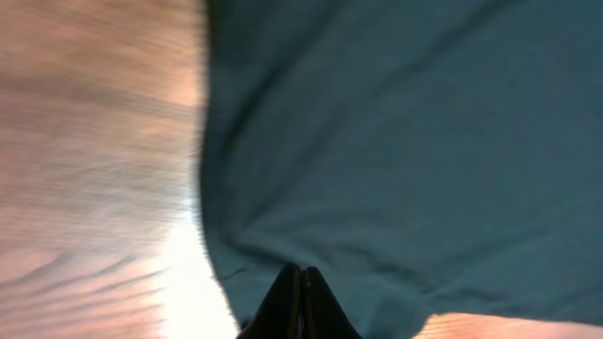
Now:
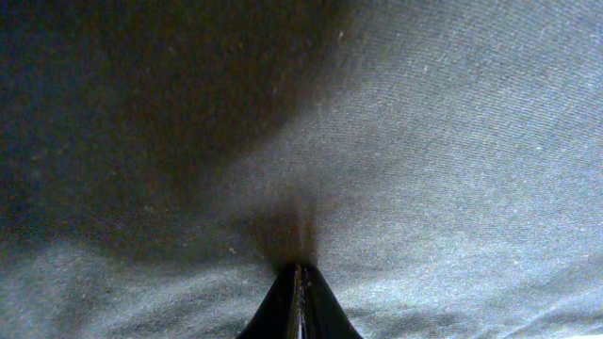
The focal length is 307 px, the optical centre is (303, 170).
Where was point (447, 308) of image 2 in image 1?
[410, 265]
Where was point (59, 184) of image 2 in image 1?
[285, 147]
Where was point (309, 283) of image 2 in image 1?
on the gripper
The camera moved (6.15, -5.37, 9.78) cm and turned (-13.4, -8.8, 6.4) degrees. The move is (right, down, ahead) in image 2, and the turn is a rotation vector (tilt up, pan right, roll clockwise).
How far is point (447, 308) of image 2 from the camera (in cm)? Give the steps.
Same point in image 1: (410, 265)
Lens distortion: small
Without the rotation = (410, 265) rotated by (13.4, 8.8, -6.4) degrees = (467, 179)
Shift in y = 179 − 308 = -129 px
Pixels from centre = 179 − 170 = 9 px
Depth = (focal length × move down − pixels from centre × move ahead) / shift = (307 × (-5.37) − 9 × 9.78) / (-129) = (-1648.59 − 88.02) / (-129) = -1736.61 / (-129) = 13.5 cm
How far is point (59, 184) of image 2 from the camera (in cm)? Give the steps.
Same point in image 1: (285, 147)
Lens distortion: small
Without the rotation = (285, 147) rotated by (13.4, 8.8, -6.4) degrees = (326, 72)
Shift in x = 326 − 59 = 267 px
Pixels from centre = 326 − 303 = 23 px
Depth = (focal length × move right − pixels from centre × move ahead) / shift = (307 × 6.15 − 23 × 9.78) / 267 = (1888.05 − 224.94) / 267 = 1663.11 / 267 = 6.2 cm
